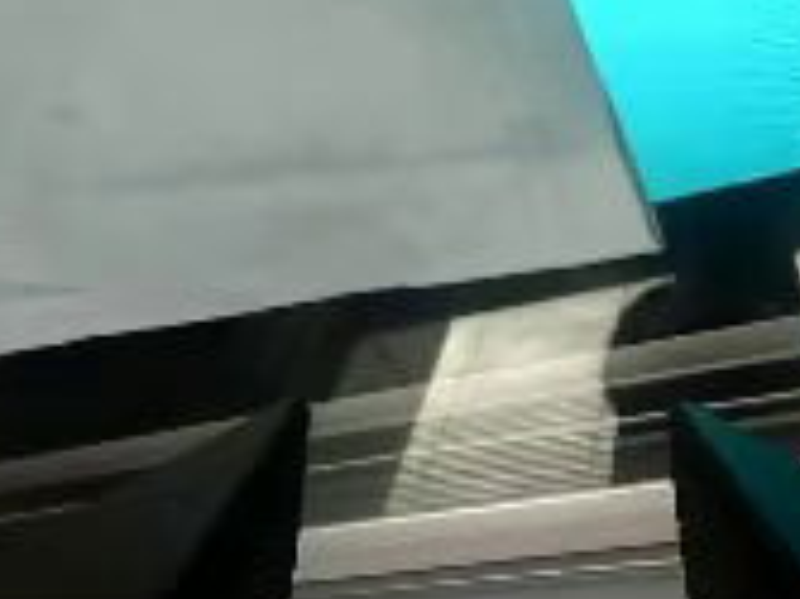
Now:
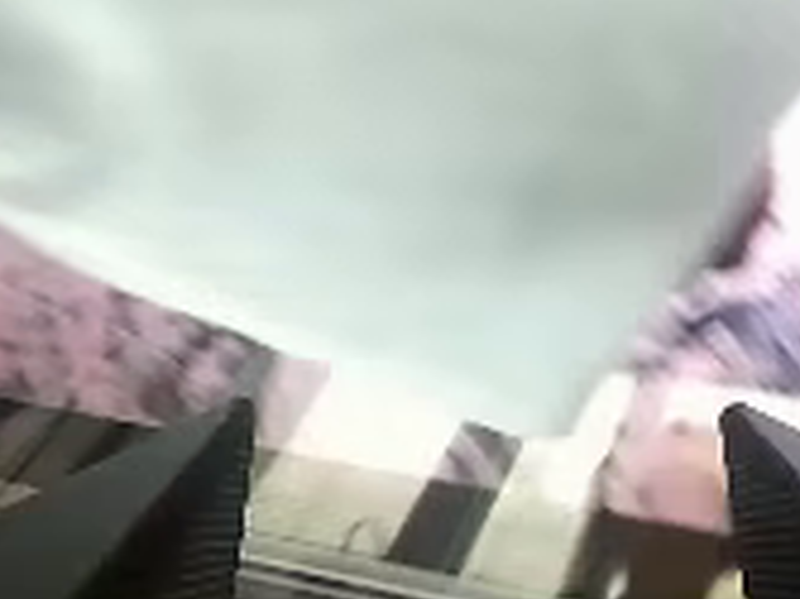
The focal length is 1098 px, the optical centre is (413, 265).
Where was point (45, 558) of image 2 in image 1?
on the gripper
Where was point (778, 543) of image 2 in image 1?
on the gripper
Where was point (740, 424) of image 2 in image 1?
on the gripper
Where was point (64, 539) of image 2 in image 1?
on the gripper
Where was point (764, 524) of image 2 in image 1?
on the gripper
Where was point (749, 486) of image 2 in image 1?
on the gripper
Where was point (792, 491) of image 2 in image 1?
on the gripper
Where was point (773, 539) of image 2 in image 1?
on the gripper
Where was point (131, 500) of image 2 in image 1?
on the gripper
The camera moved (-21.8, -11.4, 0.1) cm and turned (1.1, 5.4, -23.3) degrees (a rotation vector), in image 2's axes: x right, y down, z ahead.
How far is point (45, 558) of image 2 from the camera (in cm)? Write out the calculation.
Match in image 1: it moves with the camera, so can't triangulate
Estimated depth ≈ 11.0 cm
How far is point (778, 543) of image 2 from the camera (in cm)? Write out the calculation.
Match in image 1: it moves with the camera, so can't triangulate
Estimated depth ≈ 14.8 cm
